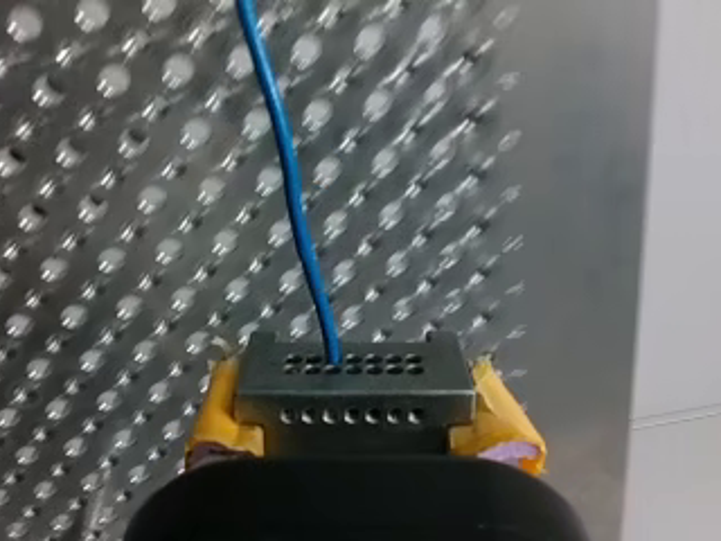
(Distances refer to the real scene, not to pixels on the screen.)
measured distance pixel 120,170 to pixel 402,240: 10.0 centimeters
pixel 125,517 vs pixel 221,206 closest: Pixel 221,206
sensor-to-pixel 659,463 distance: 40.3 centimeters
estimated 3D distance, pixel 138,469 to pixel 125,517: 2.9 centimeters
d(pixel 221,206, pixel 659,463): 31.2 centimeters
pixel 138,469 z-depth: 28.2 centimeters
